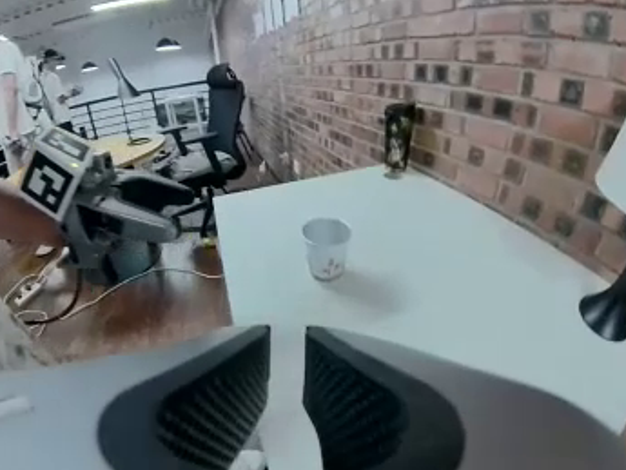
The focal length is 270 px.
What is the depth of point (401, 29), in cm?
70.3
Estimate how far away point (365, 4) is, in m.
0.816
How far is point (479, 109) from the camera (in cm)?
54.2
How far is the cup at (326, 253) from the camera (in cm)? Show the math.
Real size ≈ 10.0 cm
Edge pixels: (326, 218), (326, 282)
Size in the image = 282 - 218 = 64 px
Distance = focal length * real size / size in the image = 270 * 10.0 / 64 = 42.2 cm
